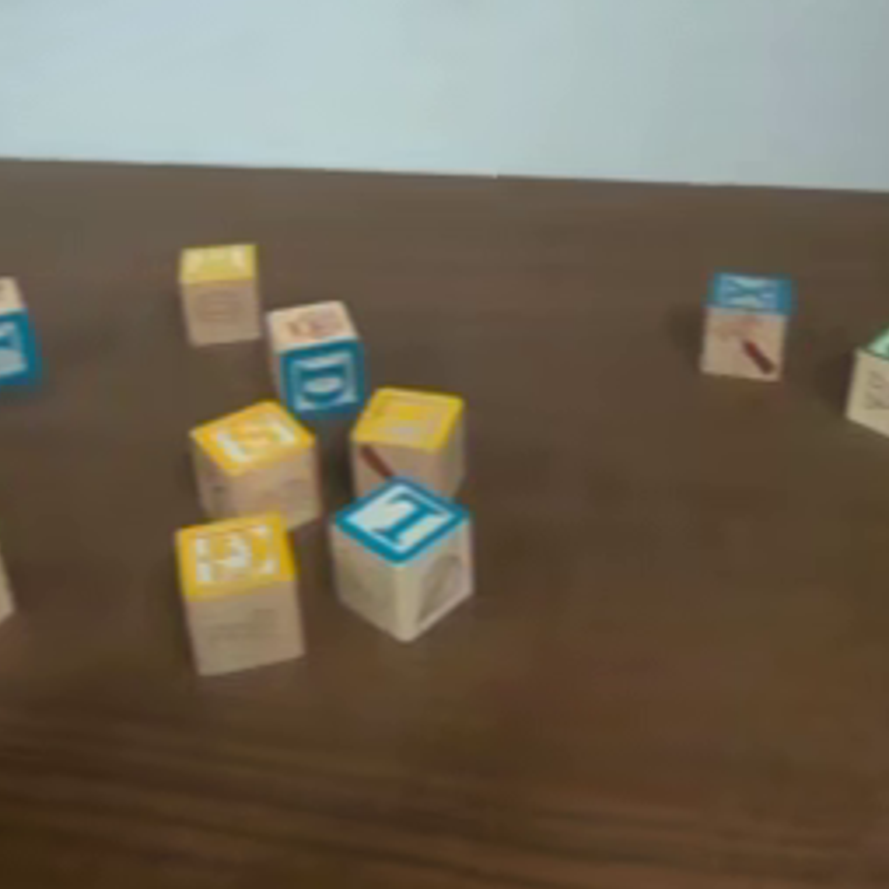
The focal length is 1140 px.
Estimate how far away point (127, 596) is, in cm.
35.0
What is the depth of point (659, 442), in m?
0.42
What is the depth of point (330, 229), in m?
0.58
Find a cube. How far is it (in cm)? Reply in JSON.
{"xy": [400, 530], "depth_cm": 33.0}
